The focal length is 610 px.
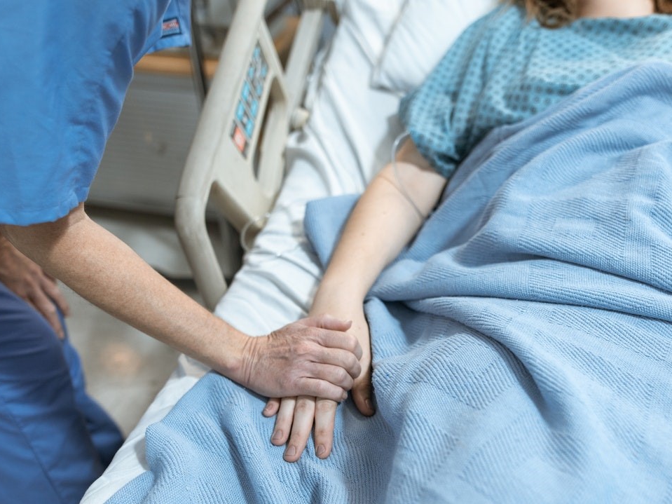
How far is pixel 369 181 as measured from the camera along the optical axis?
1.37 metres

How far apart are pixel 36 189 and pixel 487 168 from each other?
0.73 metres

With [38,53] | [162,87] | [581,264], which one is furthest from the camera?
[162,87]

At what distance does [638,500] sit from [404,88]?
1101 mm

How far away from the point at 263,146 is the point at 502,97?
1.83 feet

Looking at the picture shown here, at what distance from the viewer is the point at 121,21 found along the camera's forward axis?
1.93 feet

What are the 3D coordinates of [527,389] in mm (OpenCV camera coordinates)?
(221, 159, 702)

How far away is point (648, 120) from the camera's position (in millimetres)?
1002

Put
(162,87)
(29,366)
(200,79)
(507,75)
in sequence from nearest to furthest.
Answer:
1. (29,366)
2. (507,75)
3. (200,79)
4. (162,87)

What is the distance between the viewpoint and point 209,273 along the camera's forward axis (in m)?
1.11

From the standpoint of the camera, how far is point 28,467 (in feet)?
3.41

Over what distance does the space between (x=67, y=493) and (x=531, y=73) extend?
3.81 ft

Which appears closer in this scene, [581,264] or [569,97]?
[581,264]

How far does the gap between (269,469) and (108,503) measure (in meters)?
0.21

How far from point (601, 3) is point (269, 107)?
2.61 feet

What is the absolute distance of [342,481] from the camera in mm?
758

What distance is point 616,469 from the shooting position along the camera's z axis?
615mm

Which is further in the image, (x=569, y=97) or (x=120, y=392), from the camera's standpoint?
(x=120, y=392)

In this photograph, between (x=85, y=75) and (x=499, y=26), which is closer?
(x=85, y=75)

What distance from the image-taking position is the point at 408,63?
1.46 meters

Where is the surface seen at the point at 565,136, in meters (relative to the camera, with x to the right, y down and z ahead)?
(0.39, -0.20, 1.03)

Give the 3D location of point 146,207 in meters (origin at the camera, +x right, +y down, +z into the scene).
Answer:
(-0.68, -0.16, 2.21)

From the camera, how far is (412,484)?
0.64m
